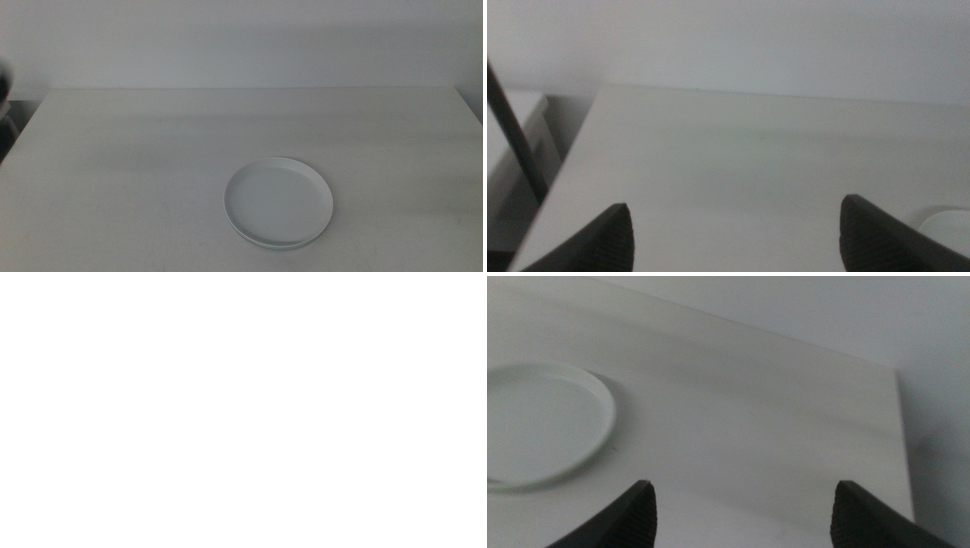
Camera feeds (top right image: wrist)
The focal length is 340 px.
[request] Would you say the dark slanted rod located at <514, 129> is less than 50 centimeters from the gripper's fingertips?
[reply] Yes
